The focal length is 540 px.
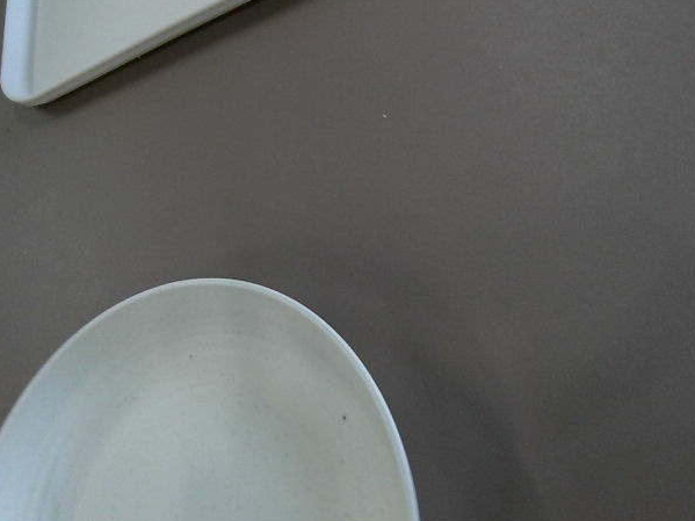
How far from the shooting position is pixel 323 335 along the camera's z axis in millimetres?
201

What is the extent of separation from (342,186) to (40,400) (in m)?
0.165

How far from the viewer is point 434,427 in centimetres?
20.0

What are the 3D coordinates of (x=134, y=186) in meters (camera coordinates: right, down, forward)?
(-0.118, -0.041, 0.298)

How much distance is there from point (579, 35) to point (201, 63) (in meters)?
0.200

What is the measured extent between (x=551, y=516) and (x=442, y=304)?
0.083 metres

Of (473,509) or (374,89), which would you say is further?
(374,89)

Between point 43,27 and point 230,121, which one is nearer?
point 230,121

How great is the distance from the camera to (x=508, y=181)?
0.716 feet

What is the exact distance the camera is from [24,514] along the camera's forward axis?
236 millimetres

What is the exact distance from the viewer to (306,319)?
20.3 cm

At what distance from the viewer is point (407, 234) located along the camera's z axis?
228 millimetres

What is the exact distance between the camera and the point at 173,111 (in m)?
0.305

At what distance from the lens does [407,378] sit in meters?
0.209

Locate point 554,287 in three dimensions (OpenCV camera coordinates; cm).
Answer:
(7.7, 1.0, 19.9)

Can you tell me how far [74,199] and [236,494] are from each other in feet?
0.650

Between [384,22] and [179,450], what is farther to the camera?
[384,22]

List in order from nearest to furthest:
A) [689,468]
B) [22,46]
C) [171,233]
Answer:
[689,468]
[171,233]
[22,46]

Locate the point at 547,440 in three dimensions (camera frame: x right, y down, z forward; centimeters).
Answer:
(6.9, 6.2, 18.5)

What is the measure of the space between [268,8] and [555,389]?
0.248 m

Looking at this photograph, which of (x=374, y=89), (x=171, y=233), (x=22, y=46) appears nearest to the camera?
(x=374, y=89)

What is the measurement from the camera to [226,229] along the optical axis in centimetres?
26.6

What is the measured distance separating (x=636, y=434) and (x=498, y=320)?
5.9 centimetres
